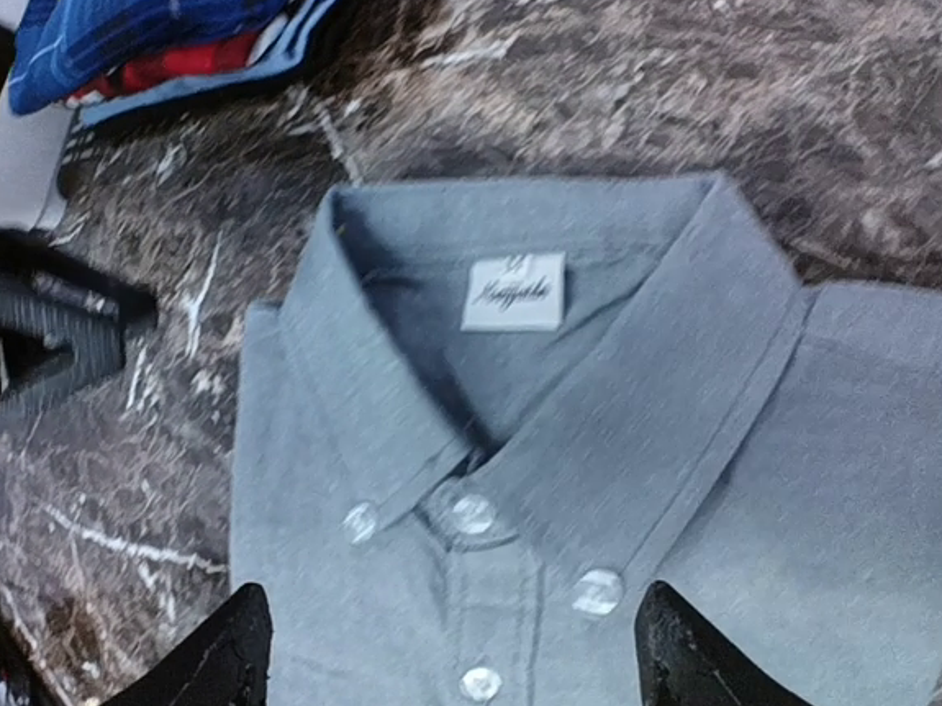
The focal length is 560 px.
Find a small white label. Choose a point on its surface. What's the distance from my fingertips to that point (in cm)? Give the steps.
Where the fingertips would meet: pixel (454, 615), depth ≈ 9.4 cm
Small white label: pixel (516, 292), depth ≈ 17.2 cm
Forward = object depth - fingertip depth = 17.2 - 9.4 = 7.8 cm
Right of the fingertips ≈ 2.0 cm
Down from the fingertips ≈ -6.4 cm
Distance = √(forward² + right² + down²) = √(7.8² + 2.0² + (-6.4)²) = 10.3 cm
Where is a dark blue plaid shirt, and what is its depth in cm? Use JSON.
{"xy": [115, 0], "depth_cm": 21.6}
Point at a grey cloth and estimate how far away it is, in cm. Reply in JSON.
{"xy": [746, 436], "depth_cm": 13.0}
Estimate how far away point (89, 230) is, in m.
0.376
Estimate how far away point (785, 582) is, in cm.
11.5
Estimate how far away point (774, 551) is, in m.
0.119
